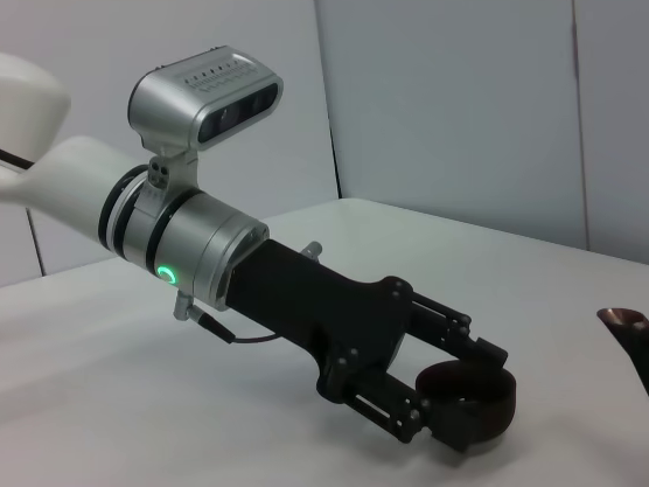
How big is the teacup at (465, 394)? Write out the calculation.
True size ≈ 4.9 cm
Endpoints: (465, 362), (465, 450)
Size in the image = 450 - 362 = 88 px
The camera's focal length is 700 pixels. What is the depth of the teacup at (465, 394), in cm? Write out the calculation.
Distance = focal length * true size / size in the image = 700 * 4.9 / 88 = 39.0 cm
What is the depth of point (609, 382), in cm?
42.3
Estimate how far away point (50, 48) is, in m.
0.788
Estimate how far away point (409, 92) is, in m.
0.829
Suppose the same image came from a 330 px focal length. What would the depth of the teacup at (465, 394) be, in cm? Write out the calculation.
Distance = focal length * true size / size in the image = 330 * 4.9 / 88 = 18.4 cm
